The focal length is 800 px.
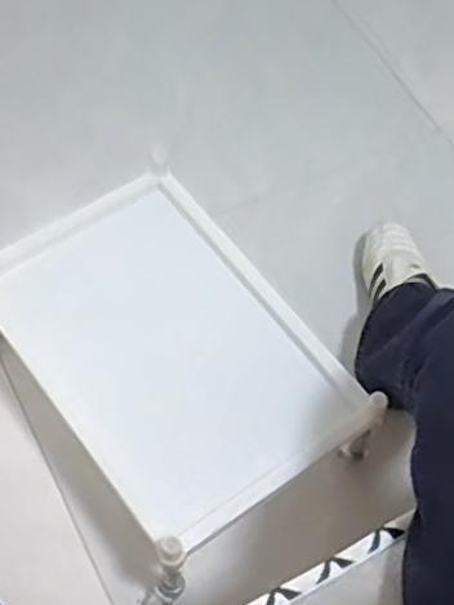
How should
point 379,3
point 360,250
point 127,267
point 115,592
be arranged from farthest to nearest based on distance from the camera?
point 379,3 → point 360,250 → point 127,267 → point 115,592

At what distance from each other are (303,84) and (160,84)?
234 mm

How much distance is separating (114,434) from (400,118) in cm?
69.6

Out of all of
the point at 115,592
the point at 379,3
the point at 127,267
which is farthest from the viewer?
the point at 379,3

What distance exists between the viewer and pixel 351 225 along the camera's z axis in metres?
1.27

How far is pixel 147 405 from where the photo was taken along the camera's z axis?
94.9 centimetres

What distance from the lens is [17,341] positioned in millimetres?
937

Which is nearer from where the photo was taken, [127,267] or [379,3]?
[127,267]

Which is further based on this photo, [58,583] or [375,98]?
[375,98]

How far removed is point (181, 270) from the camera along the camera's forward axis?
0.99m

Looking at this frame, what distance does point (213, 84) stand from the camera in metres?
1.35

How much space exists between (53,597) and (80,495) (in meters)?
0.12

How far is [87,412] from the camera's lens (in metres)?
0.92

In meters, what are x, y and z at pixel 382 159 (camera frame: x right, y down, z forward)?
(0.243, -0.222, 1.270)

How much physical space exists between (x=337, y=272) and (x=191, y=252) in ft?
1.15

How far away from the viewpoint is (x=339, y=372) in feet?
2.94

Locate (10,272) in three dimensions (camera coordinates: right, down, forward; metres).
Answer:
(-0.254, -0.033, 0.963)

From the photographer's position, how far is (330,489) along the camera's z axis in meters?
0.97

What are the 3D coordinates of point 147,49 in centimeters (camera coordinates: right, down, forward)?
(-13.2, -42.1, 140.7)

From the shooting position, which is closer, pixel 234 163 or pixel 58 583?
pixel 58 583

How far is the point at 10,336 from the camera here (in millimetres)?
937

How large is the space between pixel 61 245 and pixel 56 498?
307 millimetres

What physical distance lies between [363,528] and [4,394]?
48.7 cm
